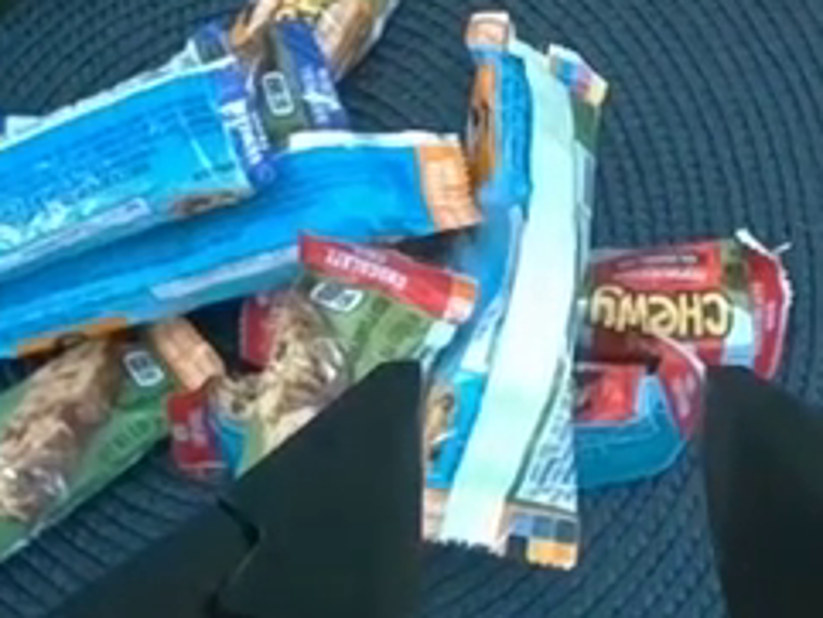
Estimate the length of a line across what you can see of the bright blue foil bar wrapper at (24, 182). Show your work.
Real size ~ 3.0 cm
Edges: (8, 141), (56, 258)
Size in the image = sqrt((56 - 8)**2 + (258 - 141)**2) = 126 px
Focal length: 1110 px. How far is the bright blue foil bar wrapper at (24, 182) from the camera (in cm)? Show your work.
Depth = focal length * real size / size in the image = 1110 * 3.0 / 126 = 26.4 cm
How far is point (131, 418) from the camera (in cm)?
26.3
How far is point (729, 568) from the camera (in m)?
0.096
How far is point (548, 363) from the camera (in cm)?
23.2
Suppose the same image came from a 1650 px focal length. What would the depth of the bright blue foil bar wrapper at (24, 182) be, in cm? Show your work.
Depth = focal length * real size / size in the image = 1650 * 3.0 / 126 = 39.3 cm
